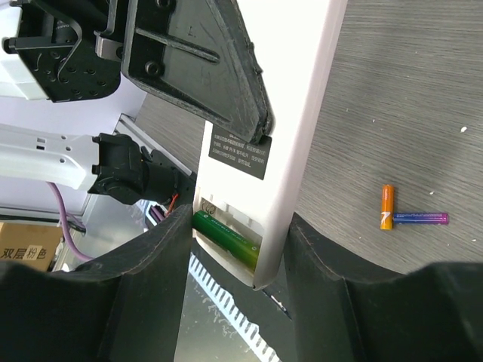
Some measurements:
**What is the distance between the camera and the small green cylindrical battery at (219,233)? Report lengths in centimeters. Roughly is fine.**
Maybe 13 cm.

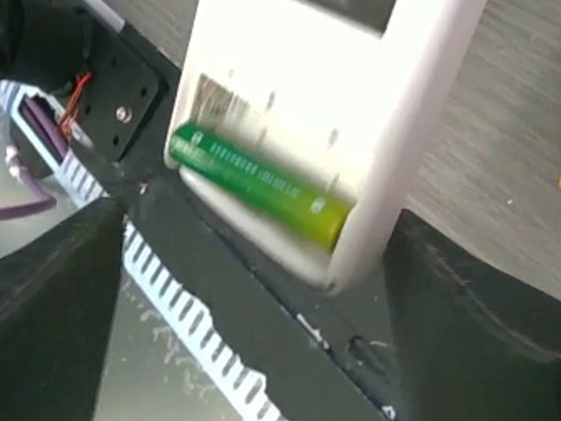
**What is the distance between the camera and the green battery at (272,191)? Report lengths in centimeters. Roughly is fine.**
Maybe 12 cm.

